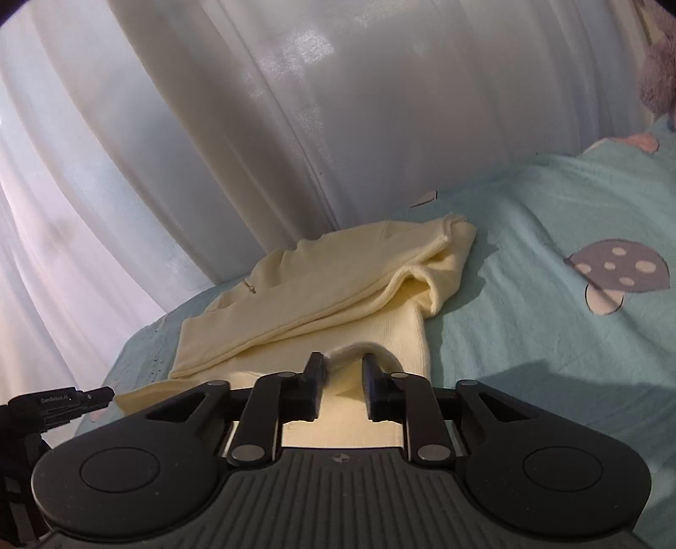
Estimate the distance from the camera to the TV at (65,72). not found
Camera-wise, the teal sheet at (527,295) or pixel (546,142), which is closer? the teal sheet at (527,295)
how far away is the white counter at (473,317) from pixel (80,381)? not in this picture
